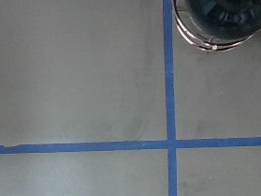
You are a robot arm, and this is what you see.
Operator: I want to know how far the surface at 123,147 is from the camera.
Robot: 496 millimeters
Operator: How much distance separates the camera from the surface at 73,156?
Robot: 503 millimeters
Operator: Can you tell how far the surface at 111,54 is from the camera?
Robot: 494 millimeters
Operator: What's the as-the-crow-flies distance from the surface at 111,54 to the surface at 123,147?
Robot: 105 millimeters
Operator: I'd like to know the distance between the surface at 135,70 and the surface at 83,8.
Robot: 88 millimeters
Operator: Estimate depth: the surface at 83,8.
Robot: 497 millimeters
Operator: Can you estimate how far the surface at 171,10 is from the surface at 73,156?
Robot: 197 millimeters
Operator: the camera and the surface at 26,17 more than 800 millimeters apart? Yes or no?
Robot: no
